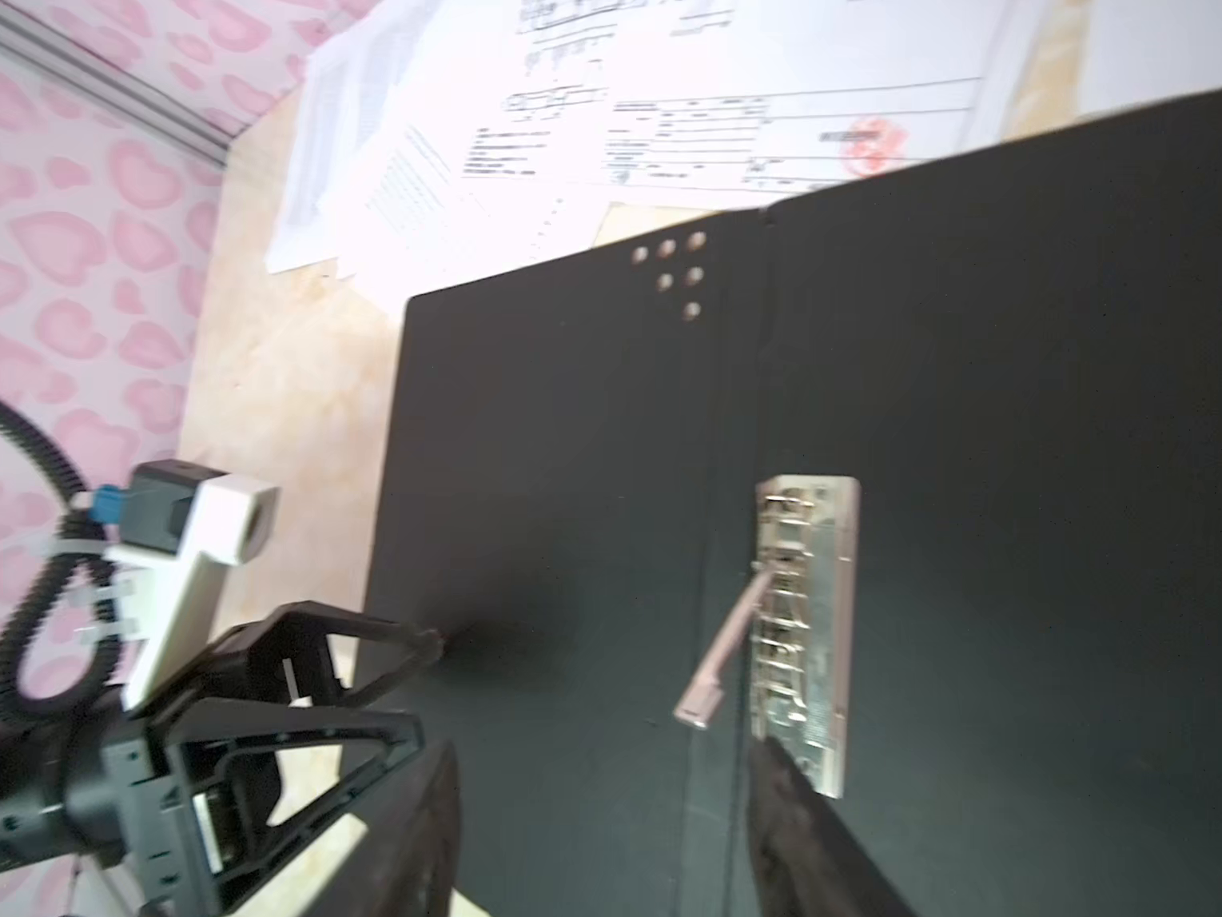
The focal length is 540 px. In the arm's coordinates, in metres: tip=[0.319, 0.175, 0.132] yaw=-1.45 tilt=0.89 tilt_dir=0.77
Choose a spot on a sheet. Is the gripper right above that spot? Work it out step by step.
Sheet: at (1198, 35)
Spot straight below the gripper: (797, 673)
Error right in the image: about 0.125 m
Error up in the image: about 0.172 m
Image right, in the arm's axes = (cos(yaw), sin(yaw)) = (cos(-1.45), sin(-1.45)) = (0.121, -0.993)
Image up, in the arm's axes = (-sin(yaw), cos(yaw)) = (0.993, 0.121)
Move = error right * image right + error up * image up = 0.125 * (0.121, -0.993) + 0.172 * (0.993, 0.121) = (0.186, -0.103) m
New position = tip + move = (0.319, 0.175) + (0.186, -0.103) = (0.505, 0.072) m
Length of the move = sqrt(0.186^2 + (-0.103)^2) = 0.213 m
Lined up (within 0.02 m)? 0.213 >= 0.02, so no
